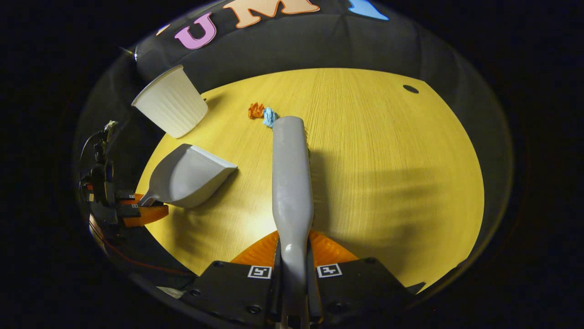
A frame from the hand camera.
The depth of the surface at (x=242, y=268) is 7cm.
The estimated depth of the surface at (x=319, y=271) from the camera is 6cm.
From the camera's viewpoint, the farther of the surface at (x=256, y=119) and the surface at (x=270, y=141) is the surface at (x=256, y=119).
The camera sees the surface at (x=223, y=180) at a depth of 26cm.
